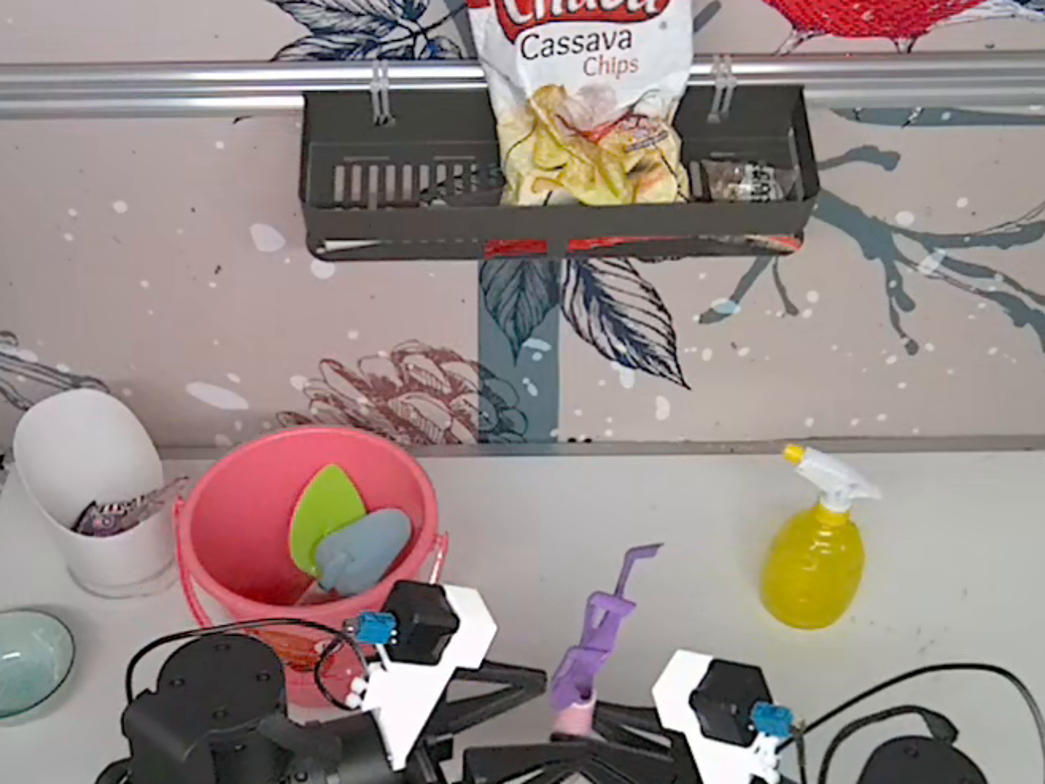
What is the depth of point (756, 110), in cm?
94.1
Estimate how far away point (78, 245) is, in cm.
109.6
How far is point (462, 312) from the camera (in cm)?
116.7
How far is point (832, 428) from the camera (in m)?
1.268
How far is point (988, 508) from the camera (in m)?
1.208
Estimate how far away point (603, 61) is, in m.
0.851
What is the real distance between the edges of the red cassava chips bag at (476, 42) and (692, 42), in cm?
15.8
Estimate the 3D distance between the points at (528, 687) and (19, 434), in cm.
61.1
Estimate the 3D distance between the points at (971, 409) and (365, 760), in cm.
93.9
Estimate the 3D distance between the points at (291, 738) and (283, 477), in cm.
51.9
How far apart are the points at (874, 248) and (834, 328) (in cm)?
9.1
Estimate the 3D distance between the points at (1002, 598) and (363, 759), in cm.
78.5
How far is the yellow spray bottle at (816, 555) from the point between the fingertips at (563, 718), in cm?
46.8
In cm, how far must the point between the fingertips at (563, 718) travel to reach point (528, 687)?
2.9
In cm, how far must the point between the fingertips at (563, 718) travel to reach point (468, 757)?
8.5
